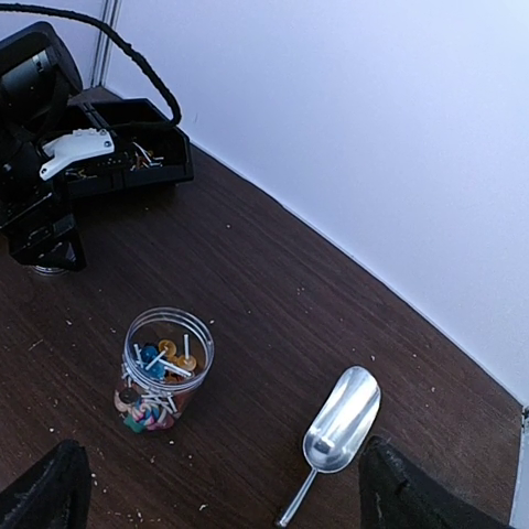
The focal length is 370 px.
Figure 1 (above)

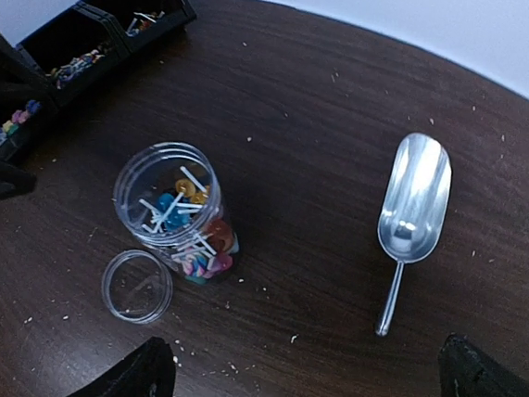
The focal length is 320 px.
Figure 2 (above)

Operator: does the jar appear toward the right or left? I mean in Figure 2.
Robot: left
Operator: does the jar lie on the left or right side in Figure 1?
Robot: left
